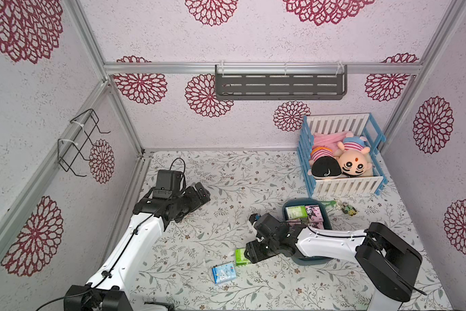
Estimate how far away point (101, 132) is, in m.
0.899
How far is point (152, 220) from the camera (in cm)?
54.5
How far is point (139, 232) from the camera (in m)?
0.516
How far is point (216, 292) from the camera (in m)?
0.829
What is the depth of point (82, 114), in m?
0.828
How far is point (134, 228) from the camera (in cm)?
52.2
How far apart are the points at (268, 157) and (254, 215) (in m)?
0.434
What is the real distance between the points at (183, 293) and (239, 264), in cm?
20.3
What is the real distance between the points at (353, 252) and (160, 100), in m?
0.938
